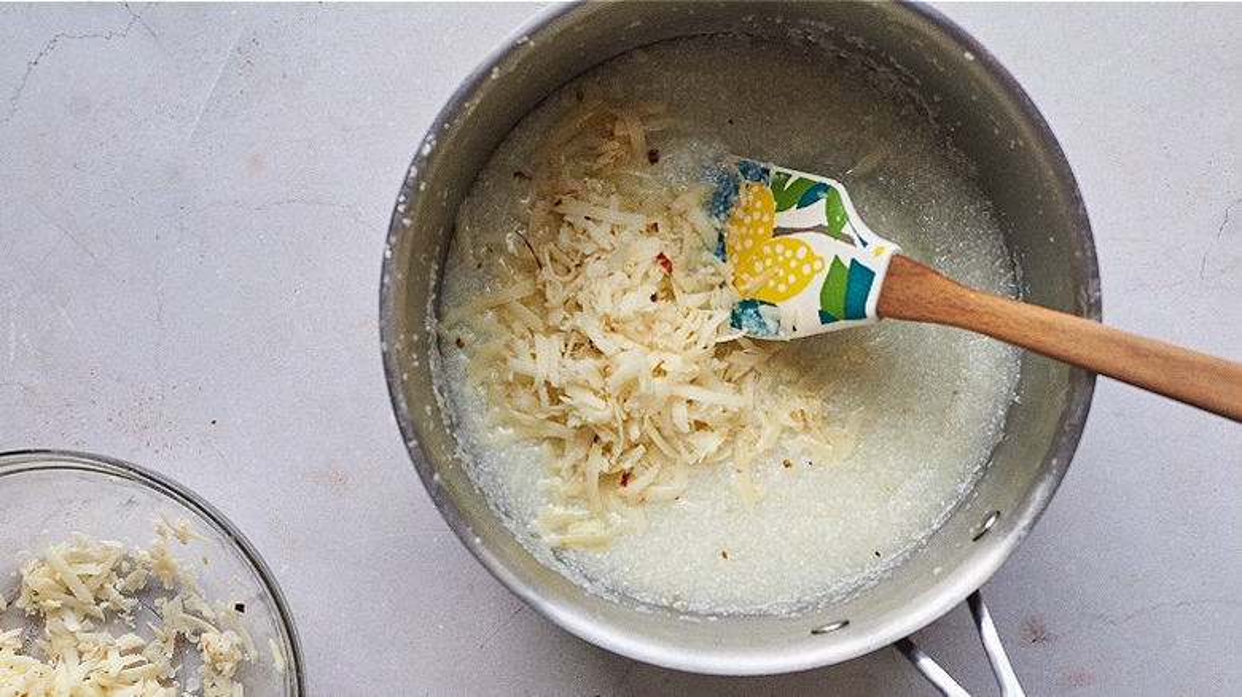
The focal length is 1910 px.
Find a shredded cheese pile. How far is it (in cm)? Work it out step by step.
Pixel: (623, 336)
Opposite edges: (559, 126), (671, 498)
Apparent span = √((671 − 559)² + (498 − 126)²) = 388 px
Physical span ≈ 12.3 cm
Distance = focal length × physical span / apparent span = 1910 × 12.3 / 388 = 60.5 cm
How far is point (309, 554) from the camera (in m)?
0.631
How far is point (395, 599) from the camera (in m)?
0.630
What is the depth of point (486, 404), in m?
0.610
